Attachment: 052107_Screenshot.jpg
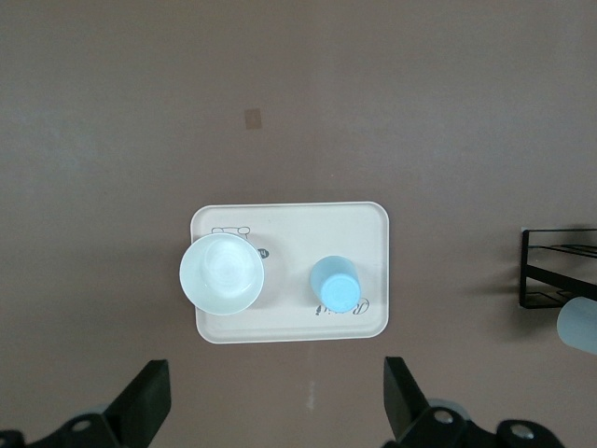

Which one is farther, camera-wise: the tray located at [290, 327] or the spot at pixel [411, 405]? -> tray located at [290, 327]
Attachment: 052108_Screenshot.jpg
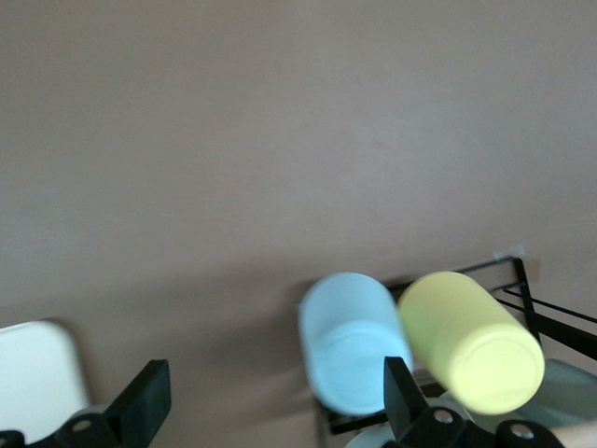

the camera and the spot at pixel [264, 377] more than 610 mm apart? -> No
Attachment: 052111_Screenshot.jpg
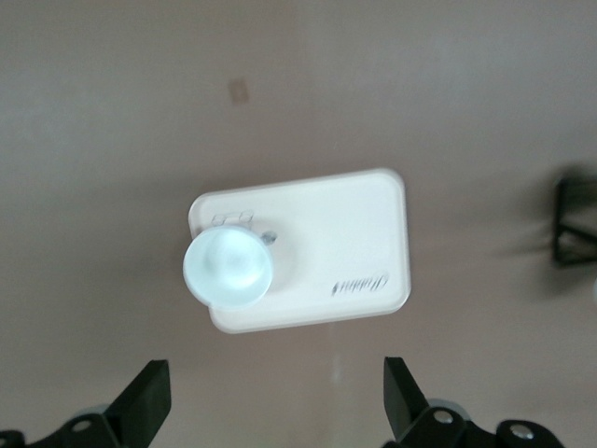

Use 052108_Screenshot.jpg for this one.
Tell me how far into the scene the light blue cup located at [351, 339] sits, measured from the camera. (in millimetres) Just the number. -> 215
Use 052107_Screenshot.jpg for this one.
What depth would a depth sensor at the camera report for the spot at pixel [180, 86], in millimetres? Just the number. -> 537
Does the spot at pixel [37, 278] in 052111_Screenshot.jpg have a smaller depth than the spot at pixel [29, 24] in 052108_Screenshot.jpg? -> No
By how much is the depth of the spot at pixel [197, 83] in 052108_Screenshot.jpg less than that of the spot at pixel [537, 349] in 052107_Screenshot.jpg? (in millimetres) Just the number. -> 254
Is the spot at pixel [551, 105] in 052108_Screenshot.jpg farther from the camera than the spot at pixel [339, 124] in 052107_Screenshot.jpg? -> No
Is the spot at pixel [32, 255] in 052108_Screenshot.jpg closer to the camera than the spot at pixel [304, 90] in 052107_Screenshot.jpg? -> Yes
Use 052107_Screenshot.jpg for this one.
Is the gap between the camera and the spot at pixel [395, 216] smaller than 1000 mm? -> Yes
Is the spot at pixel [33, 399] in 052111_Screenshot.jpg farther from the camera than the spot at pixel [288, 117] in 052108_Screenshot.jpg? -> Yes
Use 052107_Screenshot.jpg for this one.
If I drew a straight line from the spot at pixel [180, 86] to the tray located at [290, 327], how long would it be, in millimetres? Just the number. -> 409
